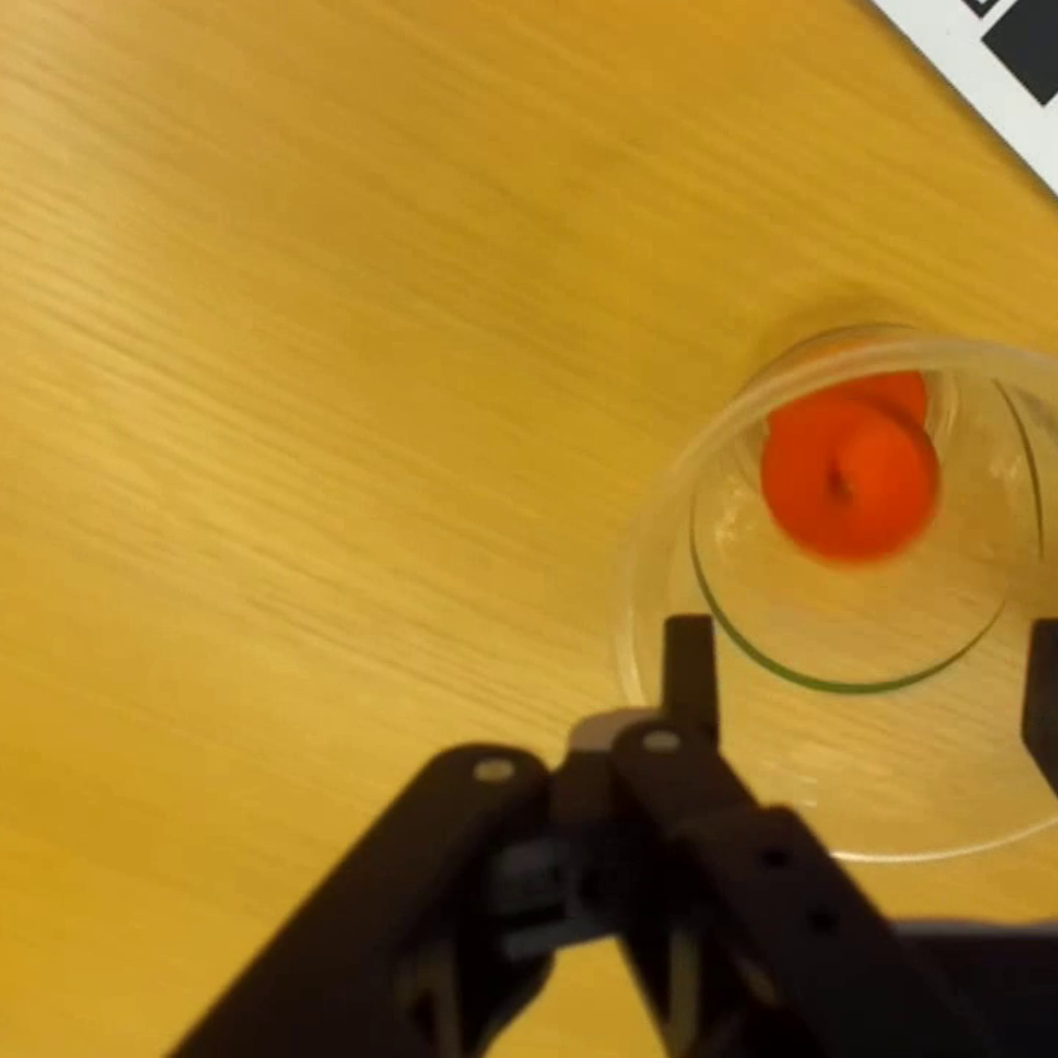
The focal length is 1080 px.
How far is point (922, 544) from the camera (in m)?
0.28
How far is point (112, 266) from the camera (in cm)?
25.8
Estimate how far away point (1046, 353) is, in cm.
26.0
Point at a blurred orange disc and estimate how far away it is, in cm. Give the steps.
Location: (848, 494)
Endpoints: (760, 490), (936, 458)
Size in pixels = sqrt((936 - 760)**2 + (490 - 458)**2) = 179 px
True size ~ 4.0 cm
Depth = focal length * true size / size in pixels = 1080 * 4.0 / 179 = 24.1 cm
